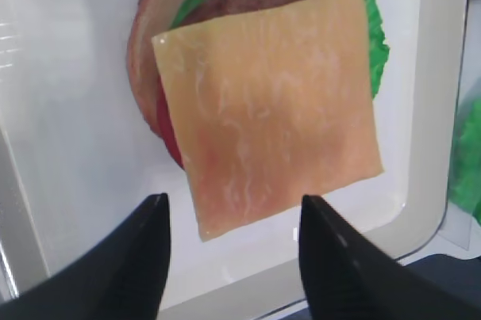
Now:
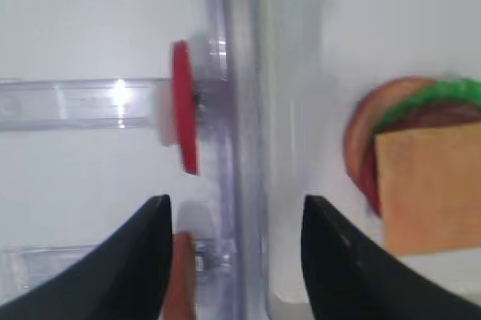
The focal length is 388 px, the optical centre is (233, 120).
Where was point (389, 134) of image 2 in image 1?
[174, 31]
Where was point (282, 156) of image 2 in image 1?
[21, 112]
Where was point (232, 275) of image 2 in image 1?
out of view
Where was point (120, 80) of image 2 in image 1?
out of view
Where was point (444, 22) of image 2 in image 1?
out of view
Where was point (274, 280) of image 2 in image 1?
hidden
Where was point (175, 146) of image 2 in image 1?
out of view
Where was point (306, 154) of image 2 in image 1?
[69, 102]
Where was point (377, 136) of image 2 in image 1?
[154, 38]
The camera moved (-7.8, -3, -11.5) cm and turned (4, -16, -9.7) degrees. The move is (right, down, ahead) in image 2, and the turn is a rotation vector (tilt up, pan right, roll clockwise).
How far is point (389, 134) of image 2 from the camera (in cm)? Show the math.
Same point in image 1: (174, 31)
Lens distortion: small
With the camera's turn undone = (174, 31) rotated by (-4, 16, 9.7) degrees = (296, 60)
Disparity in x = 296 - 389 = -93 px
Pixels from centre = 296 - 233 = 63 px
Depth = (focal length * move right - pixels from centre * move ahead) / disparity = (388 * (-7.8) - 63 * (-11.5)) / (-93) = (-3026.4 - (-724.5)) / (-93) = -2301.9 / (-93) = 24.8 cm
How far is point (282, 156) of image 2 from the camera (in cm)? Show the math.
Same point in image 1: (21, 112)
Lens distortion: small
With the camera's turn undone = (21, 112) rotated by (-4, 16, 9.7) degrees = (147, 115)
Disparity in x = 147 - 282 = -135 px
Pixels from centre = 147 - 233 = -86 px
Depth = (focal length * move right - pixels from centre * move ahead) / disparity = (388 * (-7.8) - (-86) * (-11.5)) / (-135) = (-3026.4 - 989) / (-135) = -4015.4 / (-135) = 29.7 cm
